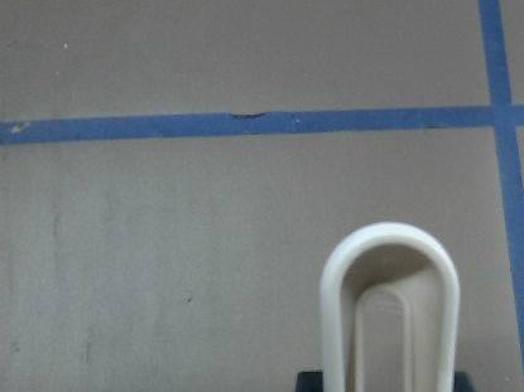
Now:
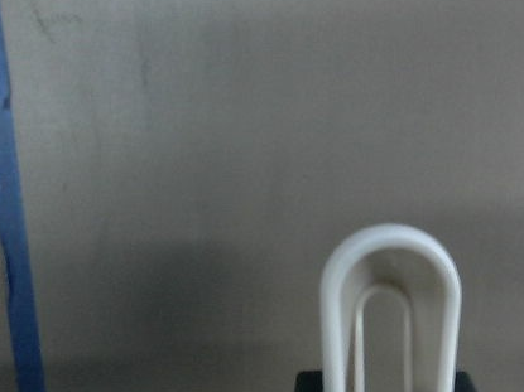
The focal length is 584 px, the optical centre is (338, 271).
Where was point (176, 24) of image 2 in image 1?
[83, 189]
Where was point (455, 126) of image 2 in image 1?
[313, 251]
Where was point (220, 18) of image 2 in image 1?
[119, 183]
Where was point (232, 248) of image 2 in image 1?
[124, 368]
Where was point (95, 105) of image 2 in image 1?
[11, 253]
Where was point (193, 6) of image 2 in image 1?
[98, 176]
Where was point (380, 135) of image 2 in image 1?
[252, 262]
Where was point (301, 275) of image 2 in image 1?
[187, 388]
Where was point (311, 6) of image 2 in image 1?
[191, 171]
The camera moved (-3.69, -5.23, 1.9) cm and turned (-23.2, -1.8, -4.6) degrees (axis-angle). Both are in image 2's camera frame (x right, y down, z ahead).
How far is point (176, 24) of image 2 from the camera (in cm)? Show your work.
In image 1: (83, 189)
Lens distortion: small
With the camera's turn undone = (83, 189) rotated by (23.2, 1.8, 4.6) degrees = (84, -103)
Disparity in y = -103 - 24 = -127 px
Pixels from centre = -103 - 271 = -374 px
Depth = (focal length × move down - pixels from centre × move ahead) / disparity = (584 × (-5.23) - (-374) × 1.9) / (-127) = (-3054.32 - (-710.6)) / (-127) = -2343.72 / (-127) = 18.5 cm
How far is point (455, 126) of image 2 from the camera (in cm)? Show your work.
In image 1: (313, 251)
Lens distortion: small
With the camera's turn undone = (313, 251) rotated by (23.2, 1.8, 4.6) degrees = (342, -4)
Disparity in y = -4 - 126 = -130 px
Pixels from centre = -4 - 271 = -275 px
Depth = (focal length × move down - pixels from centre × move ahead) / disparity = (584 × (-5.23) - (-275) × 1.9) / (-130) = (-3054.32 - (-522.5)) / (-130) = -2531.82 / (-130) = 19.5 cm
